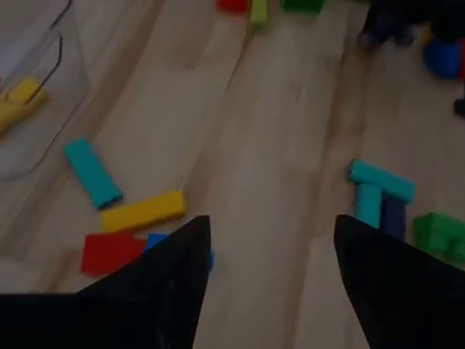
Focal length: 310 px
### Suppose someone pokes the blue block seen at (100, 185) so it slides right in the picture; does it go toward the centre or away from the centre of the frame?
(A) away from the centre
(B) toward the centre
B

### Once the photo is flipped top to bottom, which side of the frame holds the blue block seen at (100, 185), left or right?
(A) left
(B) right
A

